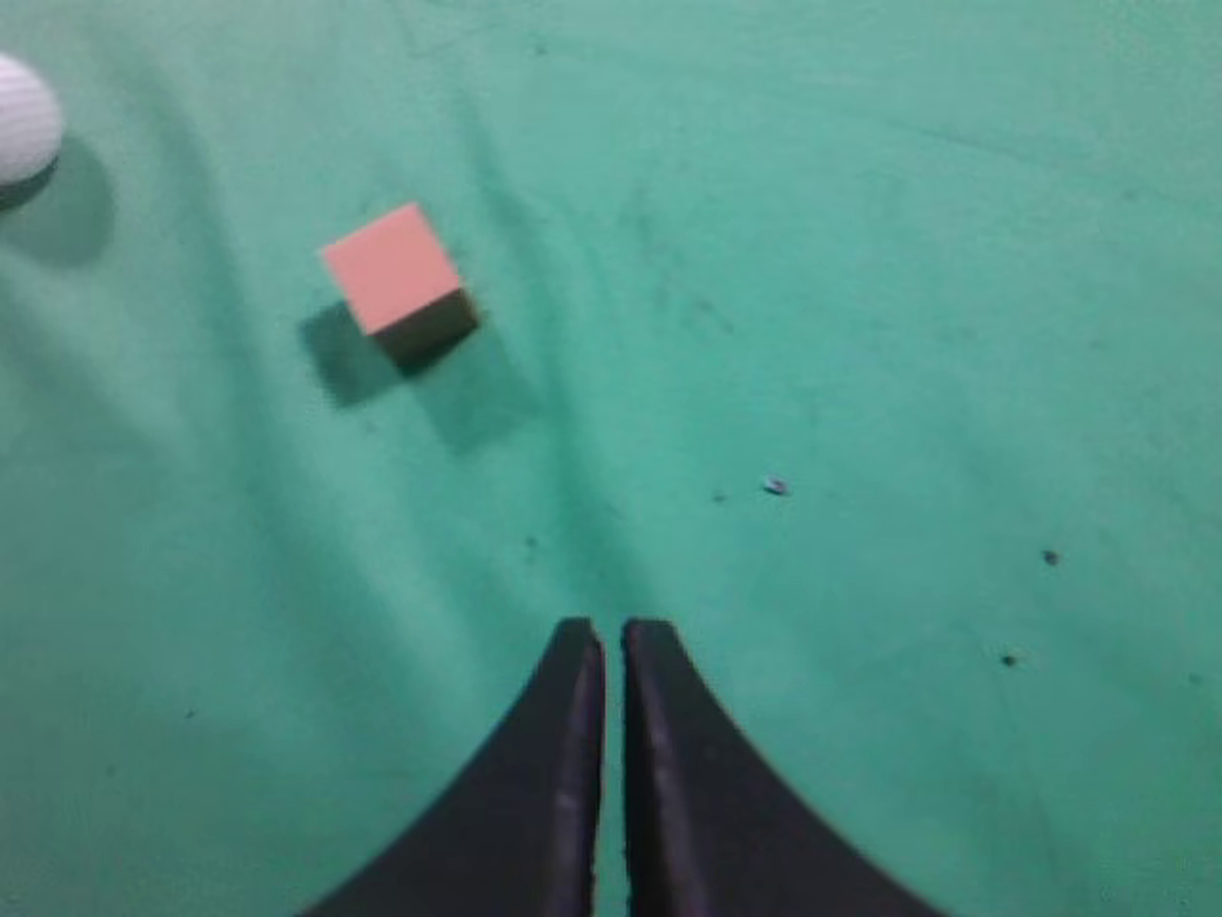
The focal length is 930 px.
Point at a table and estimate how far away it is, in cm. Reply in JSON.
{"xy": [917, 287], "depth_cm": 29.5}
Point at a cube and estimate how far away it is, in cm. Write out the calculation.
Pixel: (396, 281)
Edges: (370, 224), (436, 357)
Size in pixels = sqrt((436 - 370)^2 + (357 - 224)^2) = 148 px
Physical size: about 4.5 cm
Distance = focal length * physical size / size in pixels = 930 * 4.5 / 148 = 28.3 cm
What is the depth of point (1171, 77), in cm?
31.1
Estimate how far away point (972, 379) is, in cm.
28.7
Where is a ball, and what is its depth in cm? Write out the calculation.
Pixel: (23, 119)
Edges: (32, 69), (32, 178)
Size in pixels = 178 - 69 = 109 px
Physical size: about 3.3 cm
Distance = focal length * physical size / size in pixels = 930 * 3.3 / 109 = 28.2 cm
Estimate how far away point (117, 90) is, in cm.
32.6
